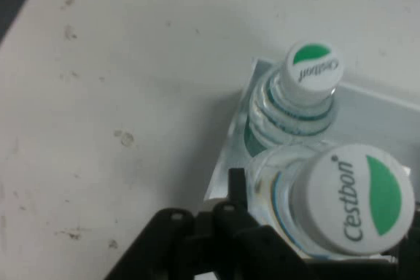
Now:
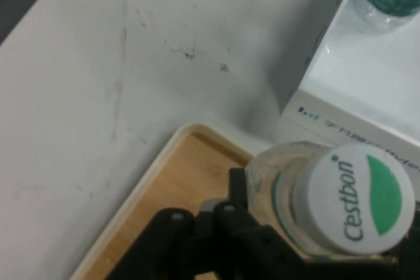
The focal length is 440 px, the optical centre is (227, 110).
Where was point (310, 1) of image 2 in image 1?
[199, 151]
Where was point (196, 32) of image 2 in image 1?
[79, 207]
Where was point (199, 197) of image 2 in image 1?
out of view
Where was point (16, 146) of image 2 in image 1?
out of view
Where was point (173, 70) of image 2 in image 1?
[57, 257]
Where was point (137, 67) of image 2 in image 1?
[18, 260]
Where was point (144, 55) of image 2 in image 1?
[24, 245]
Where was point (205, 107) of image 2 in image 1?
out of view
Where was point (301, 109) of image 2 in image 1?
out of view
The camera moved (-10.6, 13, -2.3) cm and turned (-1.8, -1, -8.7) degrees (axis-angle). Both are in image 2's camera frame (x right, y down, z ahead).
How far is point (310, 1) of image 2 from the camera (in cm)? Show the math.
Same point in image 1: (199, 151)
Lens distortion: small
Corrected for the turn = (199, 151) rotated by (1.8, 1, 8.7) degrees = (202, 133)
Parallax in y = 133 - 1 = 132 px
Pixels from centre = 133 - 110 = 23 px
Depth = (focal length · move down - pixels from centre · move ahead) / parallax = (440 · 13 - 23 · (-2.3)) / 132 = (5720 - (-52.9)) / 132 = 5772.9 / 132 = 43.7 cm
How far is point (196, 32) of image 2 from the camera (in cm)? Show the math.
Same point in image 1: (79, 207)
Lens distortion: small
Corrected for the turn = (79, 207) rotated by (1.8, 1, 8.7) degrees = (77, 170)
Parallax in y = 170 - 32 = 138 px
Pixels from centre = 170 - 110 = 60 px
Depth = (focal length · move down - pixels from centre · move ahead) / parallax = (440 · 13 - 60 · (-2.3)) / 138 = (5720 - (-138)) / 138 = 5858 / 138 = 42.4 cm
